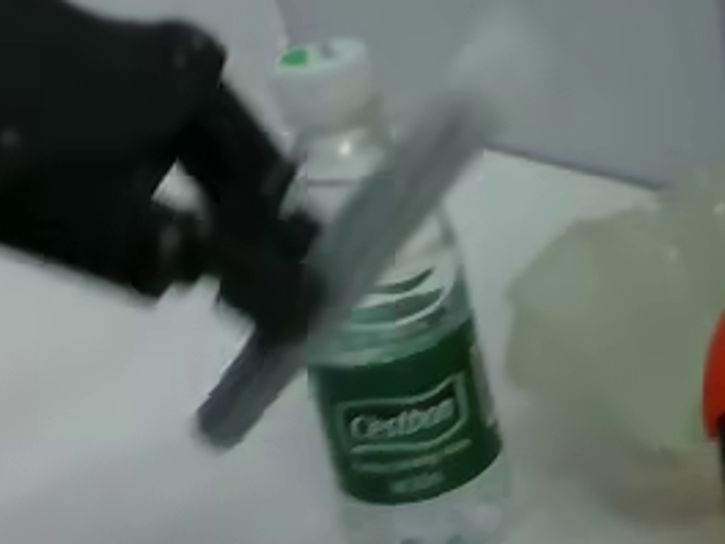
Q: Answer this for the image: the surface at (718, 397) closer to the camera than the surface at (188, 520)? Yes or no?
A: Yes.
Q: Is the surface at (682, 287) less than 300 millimetres out from the lens? Yes or no?
A: No.
Q: For the surface at (12, 168) and the surface at (377, 64), whose distance to the camera is larger?
A: surface at (377, 64)
Q: Tell me how far into the scene the surface at (144, 342) sits, measured from the camera. (Unit: millimeters) Just the number.
A: 808
Q: From where this photo was taken, how far away is the surface at (42, 309) in millimeters? Just the number.
A: 879
